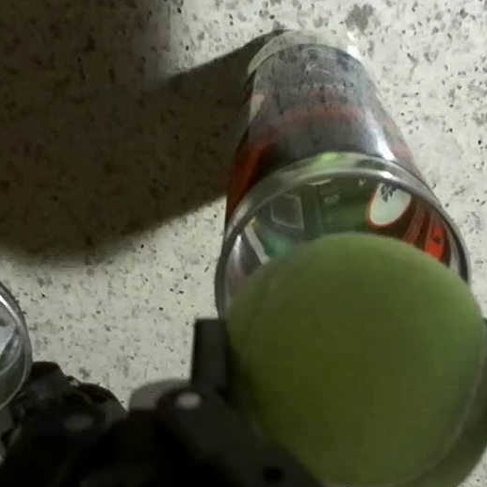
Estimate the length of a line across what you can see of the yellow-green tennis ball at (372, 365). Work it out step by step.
Real size: about 6.2 cm
Endpoints: (258, 270), (480, 454)
Apparent size = sqrt((480 - 258)^2 + (454 - 270)^2) = 288 px
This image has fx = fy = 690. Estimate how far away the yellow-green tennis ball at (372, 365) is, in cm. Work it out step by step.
Distance = focal length * real size / apparent size = 690 * 6.2 / 288 = 14.9 cm
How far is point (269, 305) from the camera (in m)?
0.155
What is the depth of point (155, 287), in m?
0.462
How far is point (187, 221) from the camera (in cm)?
43.6
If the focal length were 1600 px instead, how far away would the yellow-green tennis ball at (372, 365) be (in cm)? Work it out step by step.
Distance = focal length * real size / apparent size = 1600 * 6.2 / 288 = 34.4 cm
